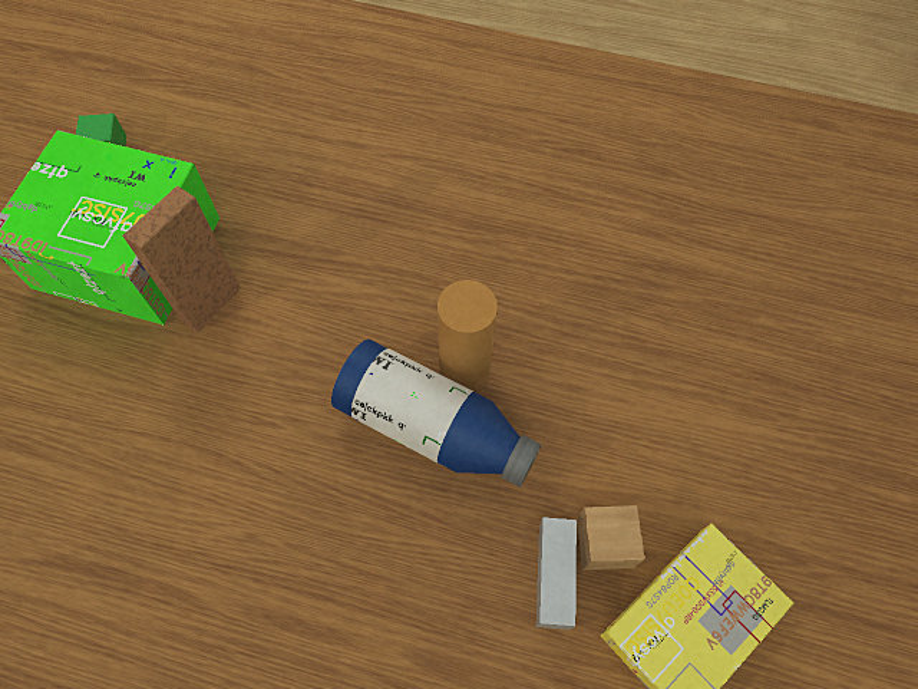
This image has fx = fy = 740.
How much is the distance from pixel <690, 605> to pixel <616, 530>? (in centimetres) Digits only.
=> 5.9
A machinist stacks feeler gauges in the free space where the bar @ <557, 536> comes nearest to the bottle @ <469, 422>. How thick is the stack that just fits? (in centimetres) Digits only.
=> 2.3
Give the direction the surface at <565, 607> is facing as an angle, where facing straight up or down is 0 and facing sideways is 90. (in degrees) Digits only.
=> 0
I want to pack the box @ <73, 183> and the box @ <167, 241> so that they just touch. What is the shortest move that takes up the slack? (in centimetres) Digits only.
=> 1.1
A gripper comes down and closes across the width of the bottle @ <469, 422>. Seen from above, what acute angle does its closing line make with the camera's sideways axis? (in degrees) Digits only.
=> 63
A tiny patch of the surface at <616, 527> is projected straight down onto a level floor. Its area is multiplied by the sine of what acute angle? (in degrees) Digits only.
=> 90
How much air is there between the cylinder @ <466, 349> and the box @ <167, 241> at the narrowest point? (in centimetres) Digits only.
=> 15.8
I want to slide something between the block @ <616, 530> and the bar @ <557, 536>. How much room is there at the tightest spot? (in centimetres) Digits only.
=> 0.4
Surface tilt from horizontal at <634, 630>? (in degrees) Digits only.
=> 0
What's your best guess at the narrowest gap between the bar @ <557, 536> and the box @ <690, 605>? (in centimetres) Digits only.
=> 1.8
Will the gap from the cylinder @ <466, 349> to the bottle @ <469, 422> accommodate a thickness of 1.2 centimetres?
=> no
